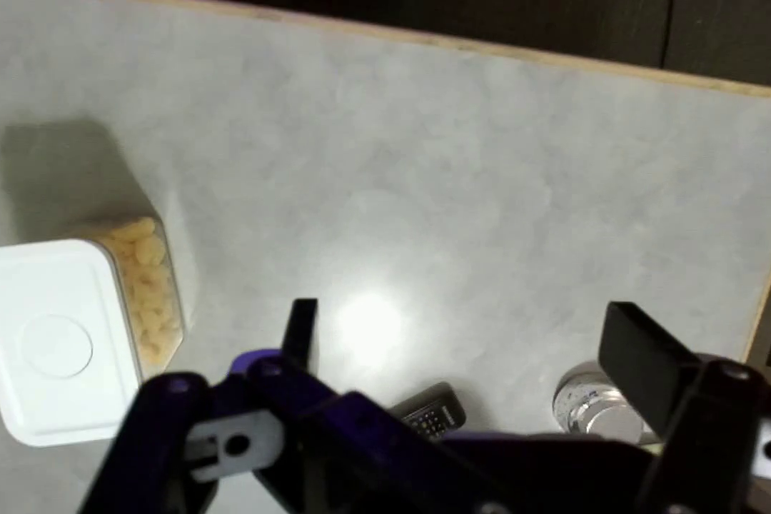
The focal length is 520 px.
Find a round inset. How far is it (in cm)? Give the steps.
Pixel: (55, 345)
Edges: (29, 320), (80, 371)
Span in pixels = √((80 - 29)² + (371 - 320)²) = 72 px
Physical span ≈ 5.1 cm
Distance = focal length × physical span / span in pixels = 520 × 5.1 / 72 = 36.8 cm
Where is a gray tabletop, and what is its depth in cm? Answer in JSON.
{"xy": [445, 171], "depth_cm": 53.4}
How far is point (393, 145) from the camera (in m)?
0.526
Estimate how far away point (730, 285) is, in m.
0.564
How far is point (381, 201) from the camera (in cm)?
54.4
